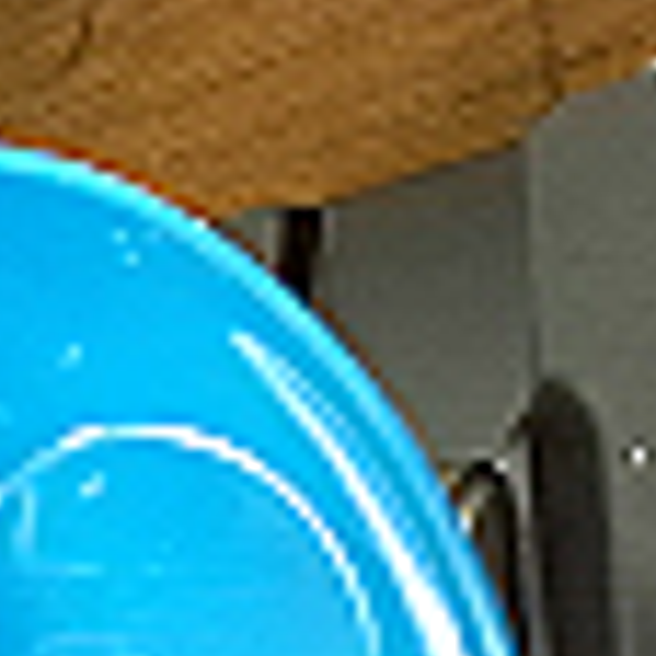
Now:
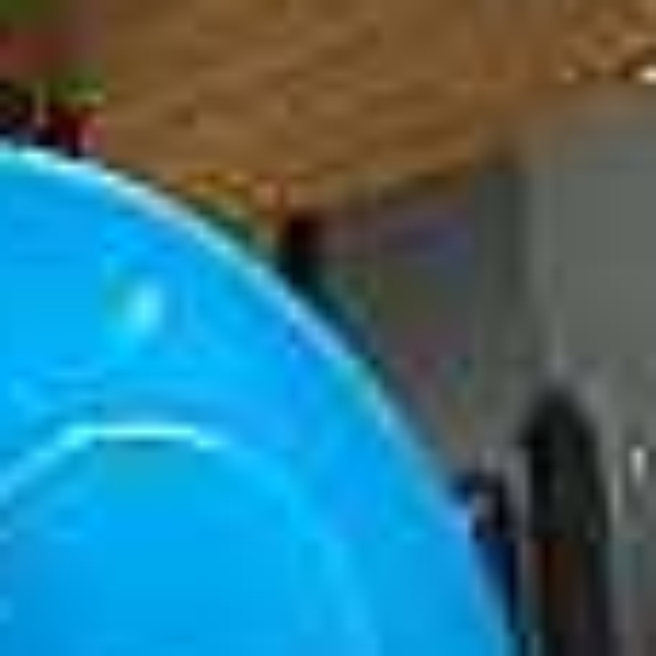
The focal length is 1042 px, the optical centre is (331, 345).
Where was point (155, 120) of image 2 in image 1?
[148, 114]
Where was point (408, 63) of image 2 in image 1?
[406, 59]
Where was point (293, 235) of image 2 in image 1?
[293, 232]
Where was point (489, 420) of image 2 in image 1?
[489, 412]
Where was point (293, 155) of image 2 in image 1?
[293, 148]
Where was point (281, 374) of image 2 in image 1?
moved
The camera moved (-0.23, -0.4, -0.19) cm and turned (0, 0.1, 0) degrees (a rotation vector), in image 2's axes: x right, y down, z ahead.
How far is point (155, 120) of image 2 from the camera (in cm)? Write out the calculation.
Same point in image 1: (148, 114)
Lens distortion: small
With the camera's turn undone = (148, 114) rotated by (0, -0.1, 0) degrees = (146, 114)
Disparity in x = 146 − 155 = -9 px, too small to triangulate
Estimated depth ≈ 99.6 cm
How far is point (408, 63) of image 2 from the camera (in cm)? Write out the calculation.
Same point in image 1: (406, 59)
Lens distortion: small
With the camera's turn undone = (406, 59) rotated by (0, -0.1, 0) degrees = (404, 59)
Disparity in x = 404 − 408 = -4 px, too small to triangulate
Estimated depth ≈ 87.5 cm
